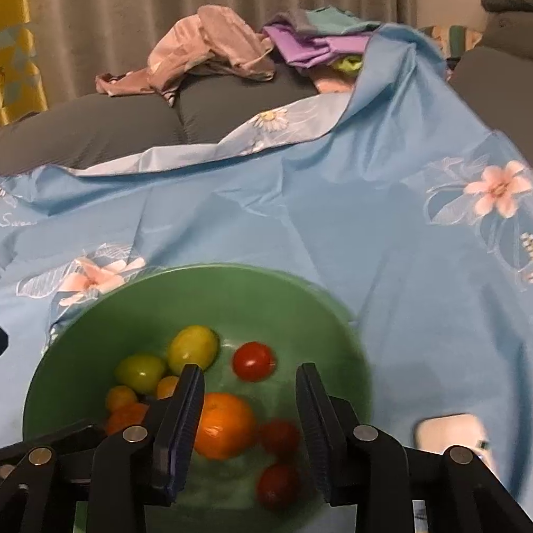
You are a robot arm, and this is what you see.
Jaw opening for the red fruit @ x=255, y=361, in inches?
1.3 inches.

depth from camera for the green bowl
(in inches)
6.6 inches.

Is the cloth @ x=211, y=42 or is the red fruit @ x=255, y=361 the farther one from the camera?
The cloth.

